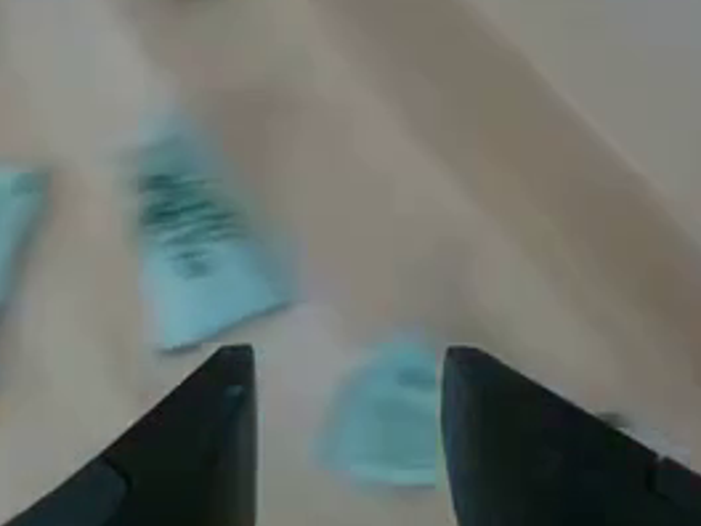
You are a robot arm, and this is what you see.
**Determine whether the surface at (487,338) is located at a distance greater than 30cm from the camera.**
no

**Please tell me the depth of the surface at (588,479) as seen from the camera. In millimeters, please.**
73mm.

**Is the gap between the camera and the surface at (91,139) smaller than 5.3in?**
no

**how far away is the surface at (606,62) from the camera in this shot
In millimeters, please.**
It's about 220mm away.

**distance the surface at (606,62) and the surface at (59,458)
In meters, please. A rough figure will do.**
The distance is about 0.16m.

